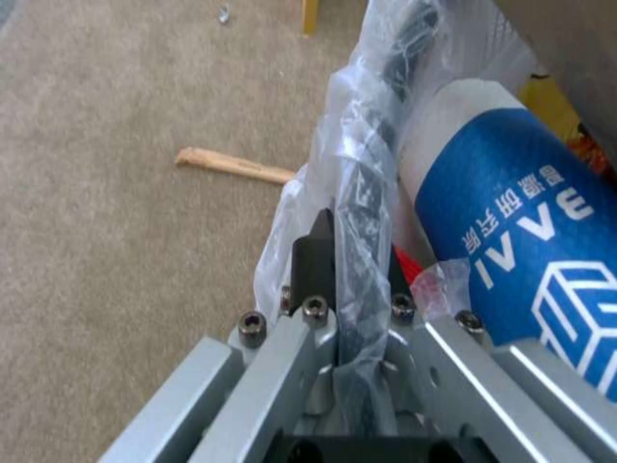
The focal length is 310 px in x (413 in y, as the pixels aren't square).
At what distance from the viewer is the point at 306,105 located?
0.570 m

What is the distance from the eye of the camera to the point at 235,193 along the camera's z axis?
47.9cm

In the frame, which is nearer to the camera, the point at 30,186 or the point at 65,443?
the point at 65,443

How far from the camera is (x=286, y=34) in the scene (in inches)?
25.36

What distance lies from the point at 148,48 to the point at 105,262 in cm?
33.7

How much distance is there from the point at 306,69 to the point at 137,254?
0.395m

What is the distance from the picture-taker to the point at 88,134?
0.491 metres

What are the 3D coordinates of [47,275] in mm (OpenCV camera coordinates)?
(-338, 42, 399)

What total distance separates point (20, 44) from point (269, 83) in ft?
1.454

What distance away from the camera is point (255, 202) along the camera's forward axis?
478 millimetres

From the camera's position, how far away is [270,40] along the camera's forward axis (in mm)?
631

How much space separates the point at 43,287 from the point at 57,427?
0.136 m

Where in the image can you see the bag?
[360,161]

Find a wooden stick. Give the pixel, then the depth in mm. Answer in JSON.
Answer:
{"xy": [234, 167], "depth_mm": 484}

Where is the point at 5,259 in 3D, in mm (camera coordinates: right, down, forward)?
(-394, 27, 401)

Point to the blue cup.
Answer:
(533, 211)

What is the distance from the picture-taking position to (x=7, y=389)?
13.63 inches

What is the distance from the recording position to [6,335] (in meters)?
0.367

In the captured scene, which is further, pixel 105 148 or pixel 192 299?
pixel 105 148

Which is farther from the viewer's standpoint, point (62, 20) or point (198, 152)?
point (62, 20)
